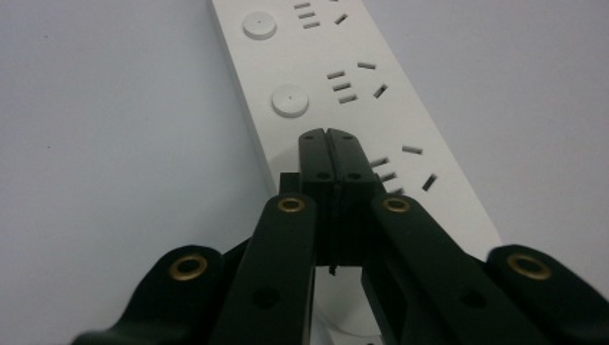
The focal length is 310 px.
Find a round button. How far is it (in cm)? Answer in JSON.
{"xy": [290, 98], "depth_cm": 12.6}
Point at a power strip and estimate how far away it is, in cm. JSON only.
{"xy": [321, 76], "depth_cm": 13.3}
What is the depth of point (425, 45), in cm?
18.2
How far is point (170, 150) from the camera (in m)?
0.147
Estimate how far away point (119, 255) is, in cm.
12.9
